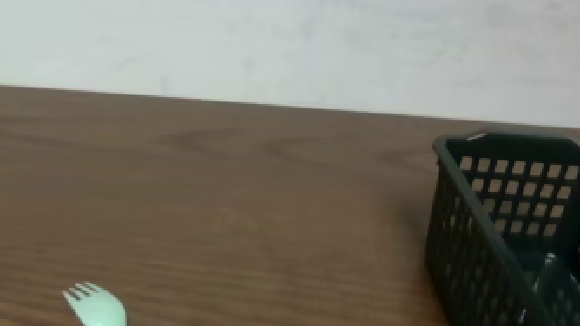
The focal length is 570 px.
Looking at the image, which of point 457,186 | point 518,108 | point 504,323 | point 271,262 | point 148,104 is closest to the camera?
point 504,323

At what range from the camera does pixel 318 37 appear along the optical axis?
23.50 inches

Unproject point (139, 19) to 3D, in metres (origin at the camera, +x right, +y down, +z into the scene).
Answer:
(-0.155, -0.147, 0.569)

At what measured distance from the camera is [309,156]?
0.53 m

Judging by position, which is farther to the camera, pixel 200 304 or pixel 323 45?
pixel 323 45

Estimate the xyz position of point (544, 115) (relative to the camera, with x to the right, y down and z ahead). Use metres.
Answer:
(0.276, -0.052, 0.670)

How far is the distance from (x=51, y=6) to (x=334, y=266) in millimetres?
389

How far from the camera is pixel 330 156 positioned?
0.54 m

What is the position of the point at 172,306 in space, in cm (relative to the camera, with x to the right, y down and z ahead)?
(-7.2, 8.8, 33.7)

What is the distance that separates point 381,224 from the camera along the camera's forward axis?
1.485 ft

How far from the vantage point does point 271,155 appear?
52.6cm

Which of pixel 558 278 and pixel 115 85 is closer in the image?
pixel 558 278

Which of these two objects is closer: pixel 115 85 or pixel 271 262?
pixel 271 262

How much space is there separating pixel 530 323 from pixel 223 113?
0.40 m

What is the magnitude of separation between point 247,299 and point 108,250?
10.2 centimetres

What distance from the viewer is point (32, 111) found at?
1.772ft

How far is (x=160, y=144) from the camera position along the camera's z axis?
0.51 metres

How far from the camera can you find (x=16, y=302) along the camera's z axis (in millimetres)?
317

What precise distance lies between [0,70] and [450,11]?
1.553 feet

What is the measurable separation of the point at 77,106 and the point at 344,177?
0.919ft

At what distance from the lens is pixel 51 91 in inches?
23.13

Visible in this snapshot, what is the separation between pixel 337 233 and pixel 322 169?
9.7 cm

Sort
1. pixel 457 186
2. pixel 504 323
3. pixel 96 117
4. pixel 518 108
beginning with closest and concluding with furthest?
1. pixel 504 323
2. pixel 457 186
3. pixel 96 117
4. pixel 518 108
